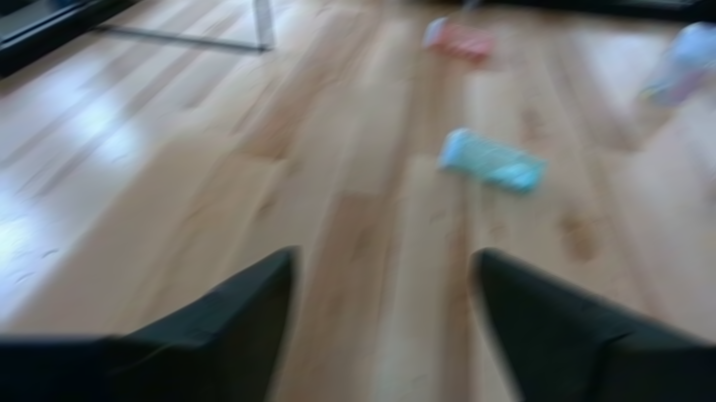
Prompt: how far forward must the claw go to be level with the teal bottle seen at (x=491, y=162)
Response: 14.0 cm

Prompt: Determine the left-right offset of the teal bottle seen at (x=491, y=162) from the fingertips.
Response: 7.7 cm right

